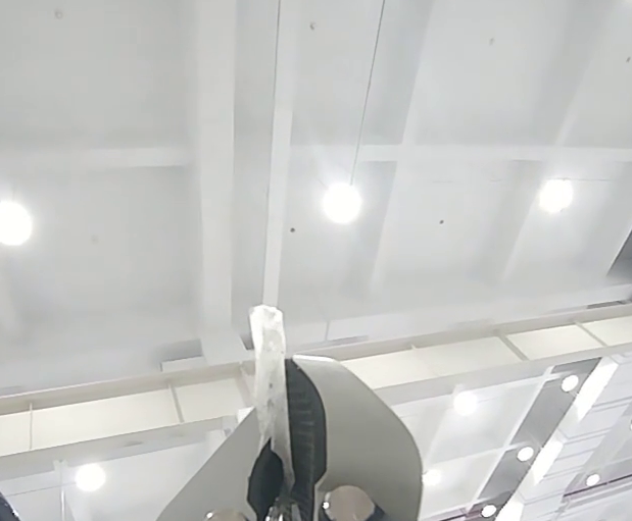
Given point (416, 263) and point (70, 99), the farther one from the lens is point (416, 263).
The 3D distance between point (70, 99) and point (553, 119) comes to 426 cm.
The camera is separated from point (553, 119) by 504 cm.
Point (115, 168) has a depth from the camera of 414 cm.
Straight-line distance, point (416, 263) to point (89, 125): 327 cm.
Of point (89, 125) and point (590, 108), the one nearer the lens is point (89, 125).
